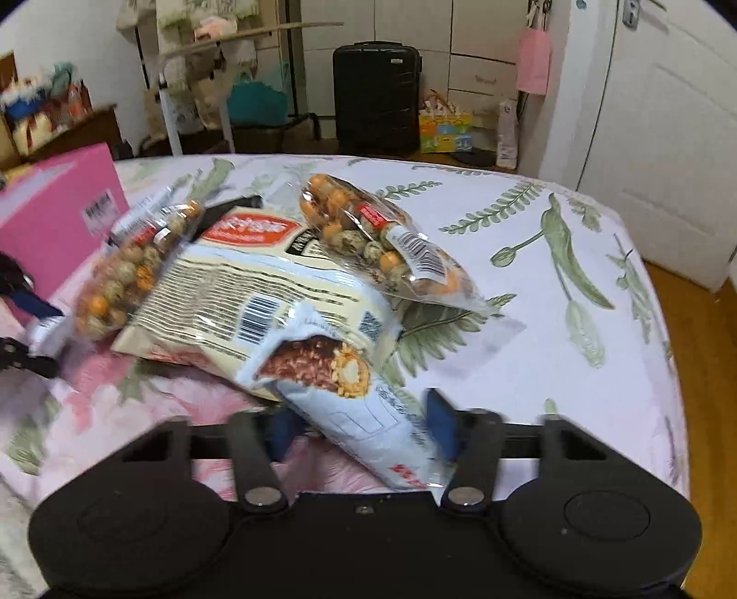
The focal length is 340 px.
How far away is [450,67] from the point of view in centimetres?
124.0

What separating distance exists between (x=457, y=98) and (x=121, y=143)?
155.7 centimetres

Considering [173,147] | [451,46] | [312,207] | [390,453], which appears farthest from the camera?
[451,46]

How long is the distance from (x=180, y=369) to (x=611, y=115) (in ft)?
3.994

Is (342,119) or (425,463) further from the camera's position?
(342,119)

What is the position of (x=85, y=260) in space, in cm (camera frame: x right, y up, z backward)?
(-32.5, 7.1, -30.3)

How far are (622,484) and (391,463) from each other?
0.328 ft

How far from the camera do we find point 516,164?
1.377 meters

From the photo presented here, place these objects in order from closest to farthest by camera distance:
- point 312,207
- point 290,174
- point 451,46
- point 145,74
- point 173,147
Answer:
point 312,207 < point 290,174 < point 173,147 < point 451,46 < point 145,74

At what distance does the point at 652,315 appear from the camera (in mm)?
246

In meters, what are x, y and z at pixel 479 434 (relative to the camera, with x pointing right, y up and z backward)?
(0.030, -0.030, -0.082)

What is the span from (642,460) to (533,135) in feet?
4.290

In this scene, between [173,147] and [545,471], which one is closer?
[545,471]

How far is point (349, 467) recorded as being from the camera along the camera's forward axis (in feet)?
0.529

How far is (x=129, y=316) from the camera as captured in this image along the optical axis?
196 mm

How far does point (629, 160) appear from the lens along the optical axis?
30.40 inches

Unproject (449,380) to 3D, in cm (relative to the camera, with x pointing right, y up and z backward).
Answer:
(4.9, -3.4, -19.0)

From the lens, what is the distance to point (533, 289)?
23.5cm

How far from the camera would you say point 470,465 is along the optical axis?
6.8cm

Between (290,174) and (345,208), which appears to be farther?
(290,174)

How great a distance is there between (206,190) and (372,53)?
1.182 m

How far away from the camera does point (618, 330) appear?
0.684ft

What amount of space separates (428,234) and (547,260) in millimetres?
106
